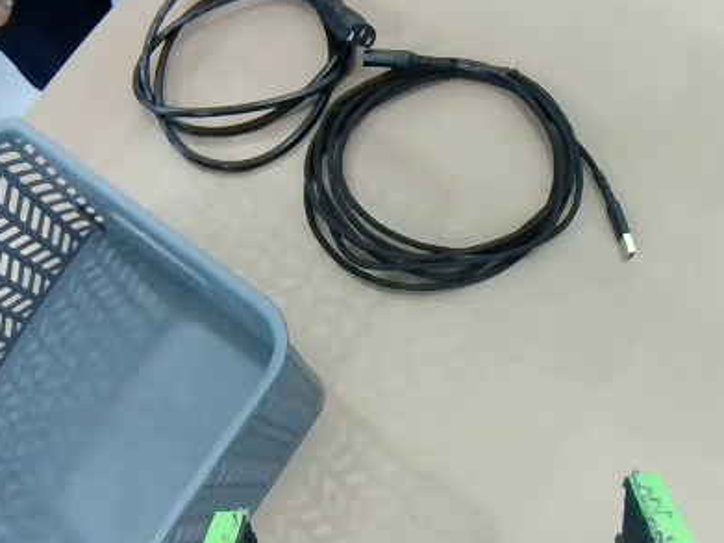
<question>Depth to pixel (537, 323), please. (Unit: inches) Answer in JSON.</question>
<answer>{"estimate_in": 14.8}</answer>
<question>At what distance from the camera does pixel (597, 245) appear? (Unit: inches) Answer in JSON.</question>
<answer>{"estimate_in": 15.2}</answer>
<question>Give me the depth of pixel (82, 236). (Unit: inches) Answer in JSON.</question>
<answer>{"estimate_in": 16.8}</answer>
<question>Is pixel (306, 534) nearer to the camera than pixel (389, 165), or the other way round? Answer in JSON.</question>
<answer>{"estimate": "pixel (306, 534)"}</answer>
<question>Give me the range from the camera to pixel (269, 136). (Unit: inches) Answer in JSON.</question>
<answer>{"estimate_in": 17.4}</answer>
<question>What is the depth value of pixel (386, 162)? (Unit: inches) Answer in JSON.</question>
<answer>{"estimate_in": 16.6}</answer>
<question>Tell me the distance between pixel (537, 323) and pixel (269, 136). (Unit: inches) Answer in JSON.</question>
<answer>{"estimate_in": 8.4}</answer>
